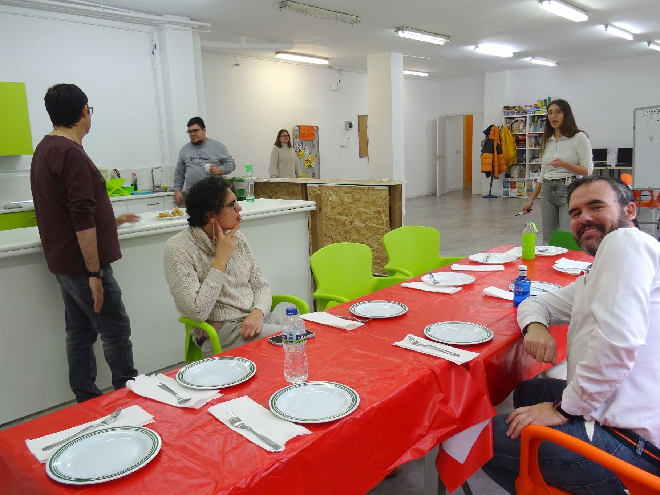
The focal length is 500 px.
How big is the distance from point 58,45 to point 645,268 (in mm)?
6069

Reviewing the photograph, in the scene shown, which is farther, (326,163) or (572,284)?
(326,163)

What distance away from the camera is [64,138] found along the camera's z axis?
240 centimetres

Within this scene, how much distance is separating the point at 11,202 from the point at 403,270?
13.8ft

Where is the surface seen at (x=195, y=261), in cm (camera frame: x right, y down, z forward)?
(-63, 7, 235)

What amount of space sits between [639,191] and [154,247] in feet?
25.6

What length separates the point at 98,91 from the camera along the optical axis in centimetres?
581

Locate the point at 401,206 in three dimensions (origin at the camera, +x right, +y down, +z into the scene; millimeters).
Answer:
(722, -417, 5041)

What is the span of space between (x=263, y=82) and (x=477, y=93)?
6.54 metres

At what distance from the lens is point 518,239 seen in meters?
6.92

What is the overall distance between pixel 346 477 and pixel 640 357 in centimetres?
86

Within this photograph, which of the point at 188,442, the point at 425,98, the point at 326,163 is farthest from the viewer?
the point at 425,98

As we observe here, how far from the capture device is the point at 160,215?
11.2ft

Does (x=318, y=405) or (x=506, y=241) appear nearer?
(x=318, y=405)

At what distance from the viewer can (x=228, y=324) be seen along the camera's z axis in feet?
7.87

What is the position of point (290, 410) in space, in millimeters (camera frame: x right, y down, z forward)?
(-102, 422, 1300)

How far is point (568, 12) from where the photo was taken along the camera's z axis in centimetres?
639

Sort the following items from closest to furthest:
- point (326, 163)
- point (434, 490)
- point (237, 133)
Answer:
point (434, 490) → point (237, 133) → point (326, 163)

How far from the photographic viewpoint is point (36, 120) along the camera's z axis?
543 centimetres

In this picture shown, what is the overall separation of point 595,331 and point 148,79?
20.0 ft

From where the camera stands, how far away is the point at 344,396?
1.37 metres

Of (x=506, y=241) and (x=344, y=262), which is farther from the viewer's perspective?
(x=506, y=241)

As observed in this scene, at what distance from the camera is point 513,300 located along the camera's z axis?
216 cm
